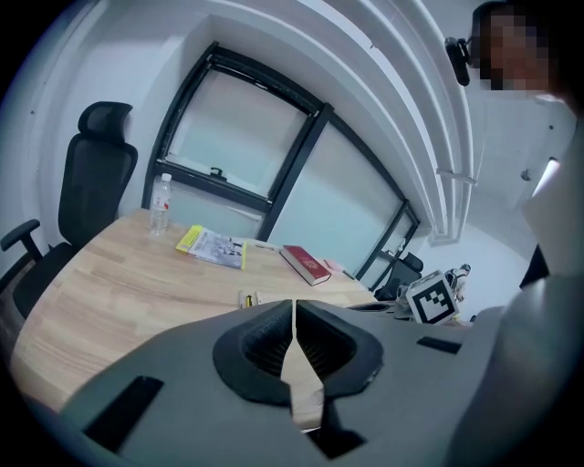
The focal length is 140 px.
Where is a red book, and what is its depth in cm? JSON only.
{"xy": [307, 266], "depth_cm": 68.2}
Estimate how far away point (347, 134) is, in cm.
100.6
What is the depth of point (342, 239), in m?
1.595
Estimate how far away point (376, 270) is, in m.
2.323
